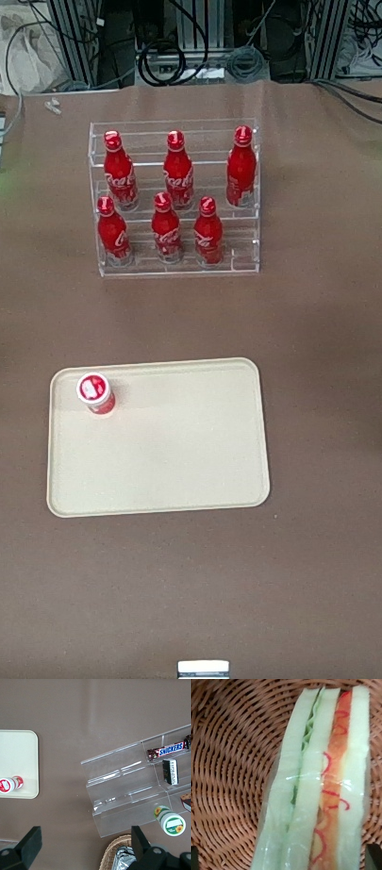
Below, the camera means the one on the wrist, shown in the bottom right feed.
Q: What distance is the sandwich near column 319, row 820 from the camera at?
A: 13.8 cm.
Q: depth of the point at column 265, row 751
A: 23.1 cm.
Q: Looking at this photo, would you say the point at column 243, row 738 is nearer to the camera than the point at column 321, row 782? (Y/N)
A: N.
